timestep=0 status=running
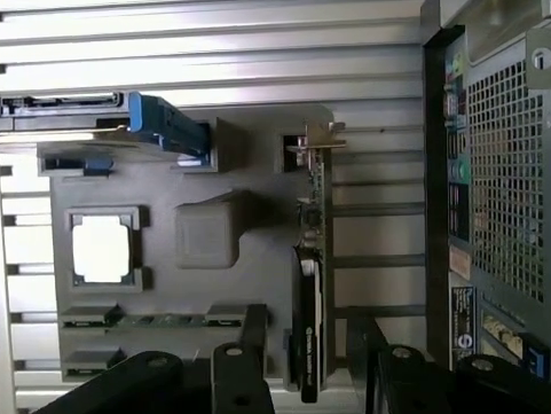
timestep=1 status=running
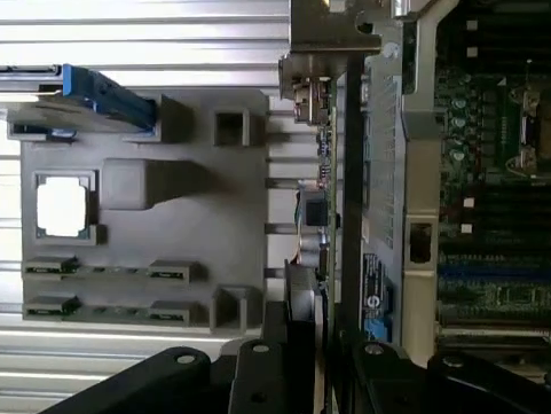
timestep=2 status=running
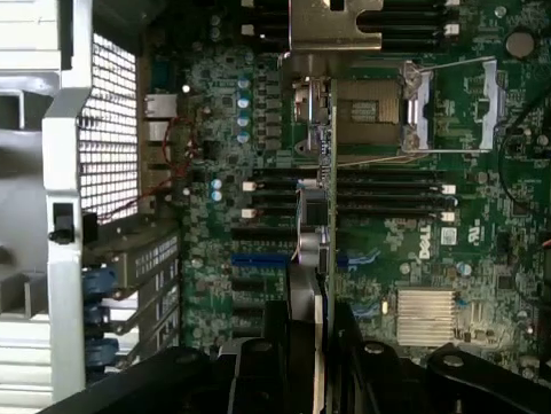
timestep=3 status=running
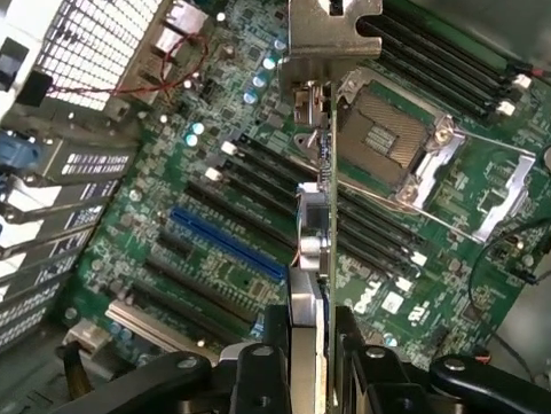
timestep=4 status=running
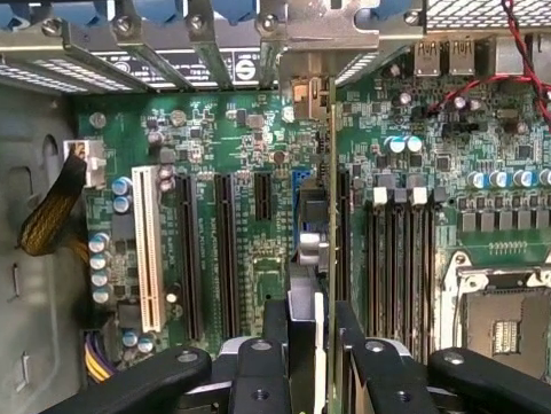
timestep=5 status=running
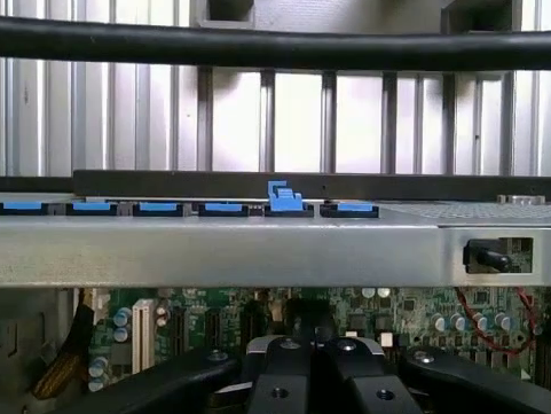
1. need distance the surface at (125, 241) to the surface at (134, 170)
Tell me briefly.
Straight line: 17.7 centimetres.
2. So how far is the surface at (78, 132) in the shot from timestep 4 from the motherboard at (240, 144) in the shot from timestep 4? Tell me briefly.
approx 8.9 centimetres
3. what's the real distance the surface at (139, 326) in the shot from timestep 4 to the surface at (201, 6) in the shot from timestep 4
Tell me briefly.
Close to 17.8 centimetres.
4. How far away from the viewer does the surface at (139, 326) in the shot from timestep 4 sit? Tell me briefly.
Roughly 24.3 centimetres.
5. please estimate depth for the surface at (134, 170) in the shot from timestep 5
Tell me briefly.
28.1 centimetres, roughly.
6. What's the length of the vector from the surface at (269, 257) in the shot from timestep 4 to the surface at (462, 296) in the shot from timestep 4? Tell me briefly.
About 11.0 centimetres.
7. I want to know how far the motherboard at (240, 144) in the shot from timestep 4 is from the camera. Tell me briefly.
23.9 centimetres or so.
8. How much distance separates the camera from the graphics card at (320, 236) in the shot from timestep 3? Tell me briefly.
14.9 centimetres from the camera.
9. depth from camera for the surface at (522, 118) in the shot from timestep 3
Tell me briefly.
30.7 centimetres or so.
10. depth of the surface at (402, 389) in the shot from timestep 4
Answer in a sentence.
Its depth is about 9.1 centimetres.
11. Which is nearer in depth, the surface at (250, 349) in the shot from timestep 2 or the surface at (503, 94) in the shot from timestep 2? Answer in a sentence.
Pretty sure it's the surface at (250, 349) in the shot from timestep 2.
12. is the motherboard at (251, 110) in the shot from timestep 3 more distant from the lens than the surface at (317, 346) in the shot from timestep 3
Yes.
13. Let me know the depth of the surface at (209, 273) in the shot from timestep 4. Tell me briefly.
Maybe 24.6 centimetres.
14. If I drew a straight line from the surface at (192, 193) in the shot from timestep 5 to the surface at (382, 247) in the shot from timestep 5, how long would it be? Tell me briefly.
Close to 17.2 centimetres.
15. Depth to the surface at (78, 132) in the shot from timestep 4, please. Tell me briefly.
24.3 centimetres, roughly.
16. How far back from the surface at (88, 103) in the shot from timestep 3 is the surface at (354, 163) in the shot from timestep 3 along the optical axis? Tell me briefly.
Approximately 5.4 centimetres.
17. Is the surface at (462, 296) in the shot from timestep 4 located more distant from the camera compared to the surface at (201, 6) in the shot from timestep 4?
Yes.
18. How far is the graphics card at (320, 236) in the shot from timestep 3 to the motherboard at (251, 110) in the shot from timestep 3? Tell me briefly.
Roughly 18.3 centimetres.
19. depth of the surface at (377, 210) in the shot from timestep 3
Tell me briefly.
Estimated at 31.3 centimetres.
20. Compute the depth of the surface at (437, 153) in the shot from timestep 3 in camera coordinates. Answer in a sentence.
The depth is 30.4 centimetres.
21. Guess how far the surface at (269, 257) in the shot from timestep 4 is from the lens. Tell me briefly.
About 24.7 centimetres from the camera.
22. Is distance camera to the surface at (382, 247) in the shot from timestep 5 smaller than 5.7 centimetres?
No.
